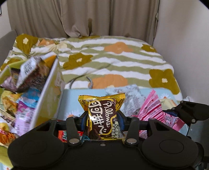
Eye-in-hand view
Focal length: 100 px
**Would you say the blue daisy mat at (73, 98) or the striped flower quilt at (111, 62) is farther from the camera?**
striped flower quilt

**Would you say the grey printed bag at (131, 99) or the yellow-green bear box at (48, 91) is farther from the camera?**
grey printed bag

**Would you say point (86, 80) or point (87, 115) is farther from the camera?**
point (86, 80)

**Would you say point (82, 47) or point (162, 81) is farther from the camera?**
point (82, 47)

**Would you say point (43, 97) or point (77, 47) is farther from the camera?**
point (77, 47)

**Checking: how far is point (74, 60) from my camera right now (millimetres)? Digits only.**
761

